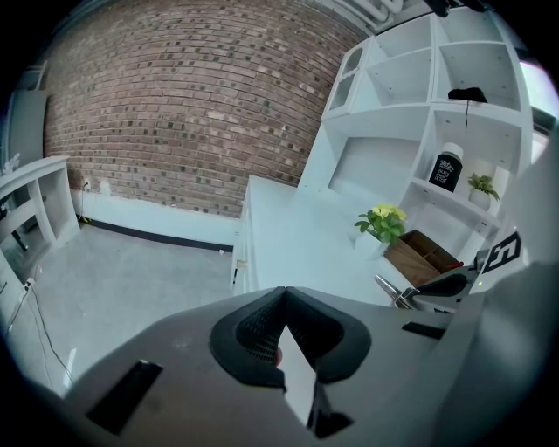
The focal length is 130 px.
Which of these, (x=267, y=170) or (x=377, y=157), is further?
(x=267, y=170)

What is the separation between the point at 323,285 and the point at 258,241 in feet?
0.44

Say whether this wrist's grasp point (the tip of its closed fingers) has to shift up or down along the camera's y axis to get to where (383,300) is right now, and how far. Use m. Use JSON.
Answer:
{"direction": "down", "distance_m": 0.090}

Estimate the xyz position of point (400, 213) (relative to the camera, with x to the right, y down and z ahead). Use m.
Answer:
(0.288, -0.025, 0.258)

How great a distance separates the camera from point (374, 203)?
0.65m

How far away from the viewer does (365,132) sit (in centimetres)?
60.7

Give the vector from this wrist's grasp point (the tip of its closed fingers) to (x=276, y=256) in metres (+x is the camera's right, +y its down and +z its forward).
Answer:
(-0.017, 0.002, 0.109)

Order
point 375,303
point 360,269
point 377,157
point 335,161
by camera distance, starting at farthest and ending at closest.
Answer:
1. point 335,161
2. point 377,157
3. point 360,269
4. point 375,303

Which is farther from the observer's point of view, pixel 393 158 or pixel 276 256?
pixel 393 158

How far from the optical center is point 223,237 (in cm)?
111.9

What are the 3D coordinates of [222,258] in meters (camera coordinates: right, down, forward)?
(-0.539, 0.319, 1.112)

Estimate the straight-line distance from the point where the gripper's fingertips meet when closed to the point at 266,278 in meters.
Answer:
0.07

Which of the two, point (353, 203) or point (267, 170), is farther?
point (267, 170)

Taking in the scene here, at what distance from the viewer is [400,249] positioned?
0.29 meters

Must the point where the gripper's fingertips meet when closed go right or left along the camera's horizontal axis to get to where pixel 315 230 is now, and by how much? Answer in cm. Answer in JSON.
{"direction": "right", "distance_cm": 8.8}

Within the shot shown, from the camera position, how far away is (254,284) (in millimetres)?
162

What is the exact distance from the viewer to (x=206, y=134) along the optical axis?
0.71 meters

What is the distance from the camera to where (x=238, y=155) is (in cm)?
84.5

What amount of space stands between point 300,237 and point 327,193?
2.495ft

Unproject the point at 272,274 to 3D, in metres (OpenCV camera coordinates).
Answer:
(-0.013, 0.073, 0.181)

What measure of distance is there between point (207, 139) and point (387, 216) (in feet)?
3.43

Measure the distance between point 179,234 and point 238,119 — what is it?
40.88 inches

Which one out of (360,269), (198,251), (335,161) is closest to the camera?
(360,269)

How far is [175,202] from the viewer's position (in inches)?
34.66

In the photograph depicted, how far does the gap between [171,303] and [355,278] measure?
3.443 ft

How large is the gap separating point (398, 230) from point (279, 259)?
27.0 centimetres

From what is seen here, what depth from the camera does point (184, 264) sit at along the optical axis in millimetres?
910
